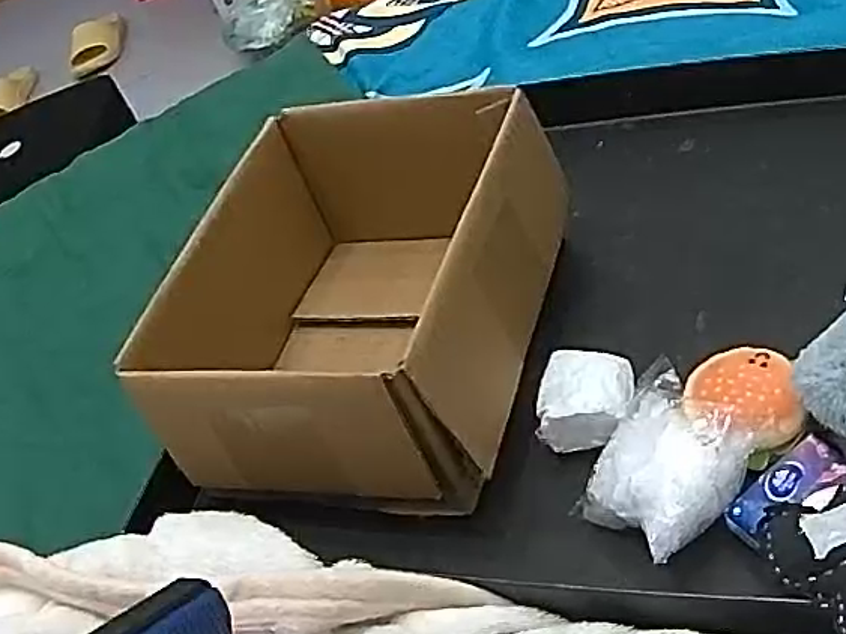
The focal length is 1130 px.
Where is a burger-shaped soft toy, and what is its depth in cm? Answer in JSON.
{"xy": [743, 389], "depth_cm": 46.8}
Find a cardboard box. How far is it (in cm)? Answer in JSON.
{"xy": [332, 335], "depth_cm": 59.4}
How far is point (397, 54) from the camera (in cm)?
82.7
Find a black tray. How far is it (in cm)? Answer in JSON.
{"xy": [734, 193], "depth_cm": 60.3}
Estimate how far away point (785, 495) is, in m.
0.43
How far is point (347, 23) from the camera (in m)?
0.87
